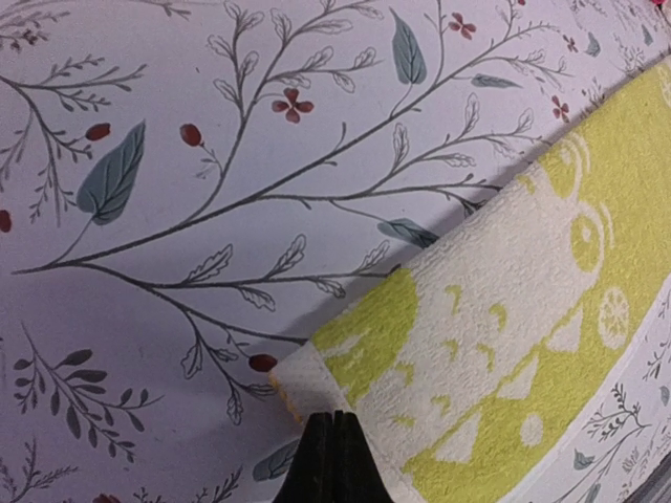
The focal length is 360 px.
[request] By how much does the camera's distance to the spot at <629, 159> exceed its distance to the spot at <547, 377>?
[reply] 2.4 cm
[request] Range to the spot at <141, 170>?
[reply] 9.4 cm
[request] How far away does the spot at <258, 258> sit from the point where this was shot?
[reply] 10.2 cm
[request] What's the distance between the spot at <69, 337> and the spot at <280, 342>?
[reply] 6.6 cm
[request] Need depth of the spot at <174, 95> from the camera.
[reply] 9.7 cm
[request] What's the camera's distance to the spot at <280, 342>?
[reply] 10.2 cm
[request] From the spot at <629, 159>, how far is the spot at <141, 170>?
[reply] 22.4 cm
